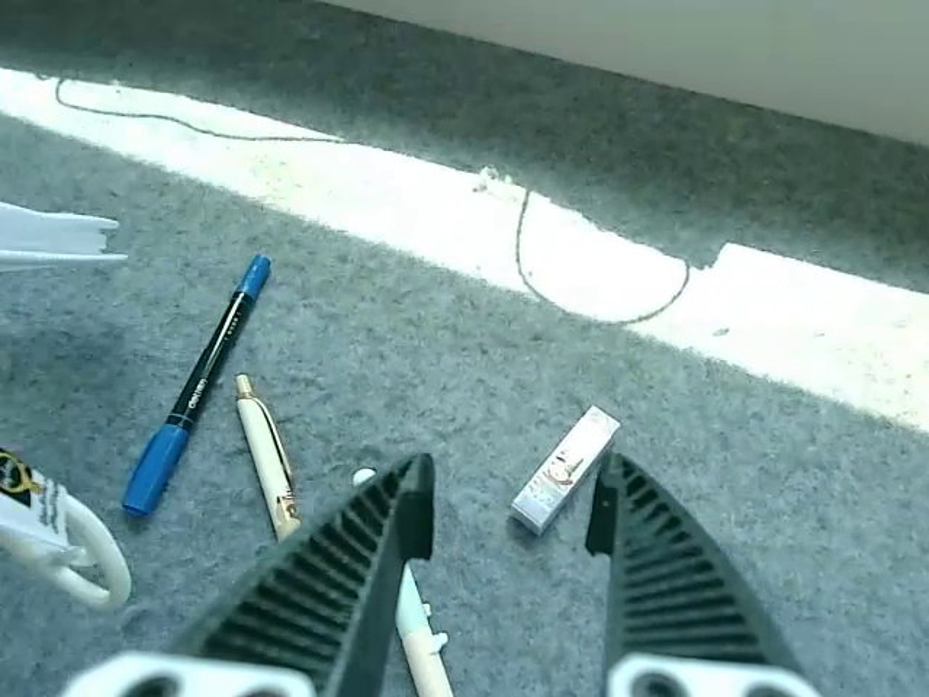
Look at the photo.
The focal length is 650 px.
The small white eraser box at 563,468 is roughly 1.7cm across.
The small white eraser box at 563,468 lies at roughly 27.8cm from the camera.
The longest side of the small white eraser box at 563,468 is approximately 6.3cm.
